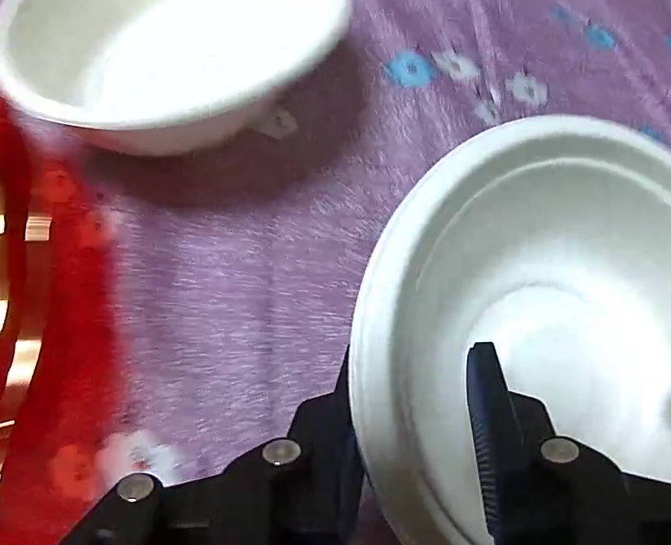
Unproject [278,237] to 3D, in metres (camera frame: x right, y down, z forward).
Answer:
(-0.022, -0.013, 0.186)

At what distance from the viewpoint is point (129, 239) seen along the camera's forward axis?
0.176m

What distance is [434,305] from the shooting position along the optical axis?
0.127 meters

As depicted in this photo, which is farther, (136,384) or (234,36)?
(234,36)

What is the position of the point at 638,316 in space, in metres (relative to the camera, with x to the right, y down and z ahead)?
(0.098, 0.016, 0.139)

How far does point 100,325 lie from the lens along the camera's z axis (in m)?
0.161

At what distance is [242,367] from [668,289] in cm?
14.4

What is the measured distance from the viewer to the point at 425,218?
0.102 meters

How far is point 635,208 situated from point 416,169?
0.101m

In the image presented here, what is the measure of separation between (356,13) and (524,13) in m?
0.122

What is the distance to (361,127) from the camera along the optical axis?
0.699 ft

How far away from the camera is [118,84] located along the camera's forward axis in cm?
20.6

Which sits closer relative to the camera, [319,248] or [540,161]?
[540,161]

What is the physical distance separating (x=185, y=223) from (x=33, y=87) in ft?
0.272

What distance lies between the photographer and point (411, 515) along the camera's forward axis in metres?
0.087

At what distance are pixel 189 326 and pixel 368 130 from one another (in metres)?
0.115

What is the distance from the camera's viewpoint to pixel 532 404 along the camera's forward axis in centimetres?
9.1

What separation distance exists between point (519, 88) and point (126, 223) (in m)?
0.209

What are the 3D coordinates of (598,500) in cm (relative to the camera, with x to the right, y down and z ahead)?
(3.8, 3.6, 6.1)

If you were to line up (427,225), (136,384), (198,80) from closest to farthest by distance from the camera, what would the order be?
(427,225), (136,384), (198,80)

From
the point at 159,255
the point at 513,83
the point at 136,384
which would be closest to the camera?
the point at 136,384

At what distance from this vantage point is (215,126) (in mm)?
169

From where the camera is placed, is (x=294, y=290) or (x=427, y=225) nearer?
(x=427, y=225)
